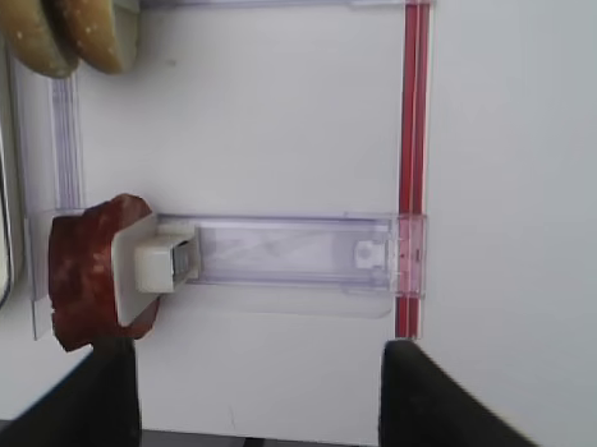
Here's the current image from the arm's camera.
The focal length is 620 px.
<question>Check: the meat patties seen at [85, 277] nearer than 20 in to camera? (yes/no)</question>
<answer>yes</answer>
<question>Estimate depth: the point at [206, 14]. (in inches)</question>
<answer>11.0</answer>
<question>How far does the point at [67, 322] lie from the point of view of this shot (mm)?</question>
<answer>255</answer>
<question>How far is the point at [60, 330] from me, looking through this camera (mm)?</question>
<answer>258</answer>
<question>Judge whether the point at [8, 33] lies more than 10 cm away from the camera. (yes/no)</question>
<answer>yes</answer>
